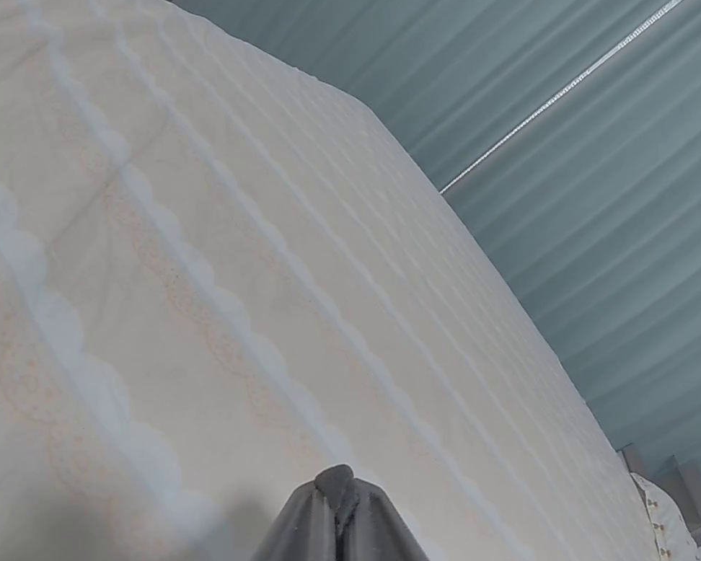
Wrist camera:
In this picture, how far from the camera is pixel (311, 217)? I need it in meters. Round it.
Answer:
0.31 m.
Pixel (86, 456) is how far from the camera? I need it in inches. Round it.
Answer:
4 in.
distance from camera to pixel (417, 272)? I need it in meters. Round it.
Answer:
0.43 m.
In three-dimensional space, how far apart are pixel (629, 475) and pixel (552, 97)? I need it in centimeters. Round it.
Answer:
130 cm.
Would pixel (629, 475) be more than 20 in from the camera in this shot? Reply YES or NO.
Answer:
YES.
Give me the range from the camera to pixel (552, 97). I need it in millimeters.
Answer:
1114 mm.
